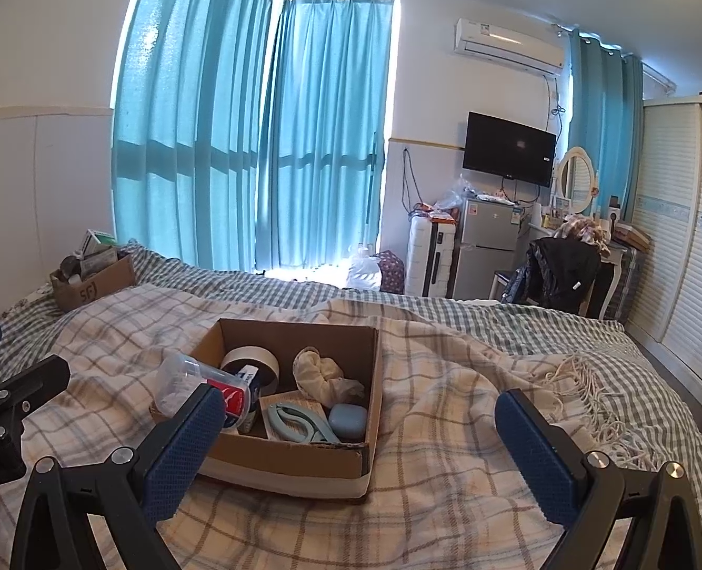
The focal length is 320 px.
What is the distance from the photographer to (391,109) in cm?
212.9

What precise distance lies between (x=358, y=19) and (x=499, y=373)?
2.707 metres

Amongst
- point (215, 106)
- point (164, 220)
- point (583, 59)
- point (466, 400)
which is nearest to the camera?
point (466, 400)

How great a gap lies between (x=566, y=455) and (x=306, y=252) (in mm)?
2622

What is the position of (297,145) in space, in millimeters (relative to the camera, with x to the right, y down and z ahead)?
(-425, -1089, 2347)

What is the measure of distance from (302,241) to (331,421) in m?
2.326

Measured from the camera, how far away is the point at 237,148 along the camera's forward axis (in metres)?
1.853

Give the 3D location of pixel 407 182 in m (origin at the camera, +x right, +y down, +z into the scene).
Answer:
(0.412, -0.755, 2.287)

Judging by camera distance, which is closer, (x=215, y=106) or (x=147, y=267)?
(x=147, y=267)

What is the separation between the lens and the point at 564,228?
133.2cm

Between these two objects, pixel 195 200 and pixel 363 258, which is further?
pixel 363 258

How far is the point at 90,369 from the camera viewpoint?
13.69 inches

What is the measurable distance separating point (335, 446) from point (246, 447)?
0.079 metres

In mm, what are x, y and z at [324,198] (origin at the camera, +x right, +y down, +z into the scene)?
(-210, -677, 2479)

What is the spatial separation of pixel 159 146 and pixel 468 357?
1.388m

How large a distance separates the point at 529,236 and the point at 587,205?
63.1 cm

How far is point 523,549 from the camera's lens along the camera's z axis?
16.0 centimetres

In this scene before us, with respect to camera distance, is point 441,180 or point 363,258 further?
point 441,180

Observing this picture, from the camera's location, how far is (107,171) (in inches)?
31.52

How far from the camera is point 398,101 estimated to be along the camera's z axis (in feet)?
6.826

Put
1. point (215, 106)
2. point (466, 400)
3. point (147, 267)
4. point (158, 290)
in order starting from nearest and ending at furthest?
point (466, 400) < point (158, 290) < point (147, 267) < point (215, 106)

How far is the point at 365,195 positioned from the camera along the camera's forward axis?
2.461 metres

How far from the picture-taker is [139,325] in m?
0.494
